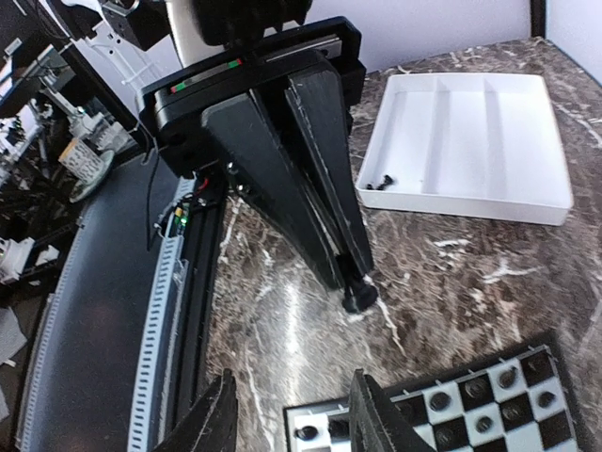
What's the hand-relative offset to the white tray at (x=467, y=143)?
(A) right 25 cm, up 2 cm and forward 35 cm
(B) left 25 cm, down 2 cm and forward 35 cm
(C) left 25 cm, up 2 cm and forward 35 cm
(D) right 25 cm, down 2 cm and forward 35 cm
A
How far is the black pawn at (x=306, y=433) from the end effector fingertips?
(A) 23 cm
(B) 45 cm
A
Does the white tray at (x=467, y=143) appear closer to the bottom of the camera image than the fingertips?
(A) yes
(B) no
B
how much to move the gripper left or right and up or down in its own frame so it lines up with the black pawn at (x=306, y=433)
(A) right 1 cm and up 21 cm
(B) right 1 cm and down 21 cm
B
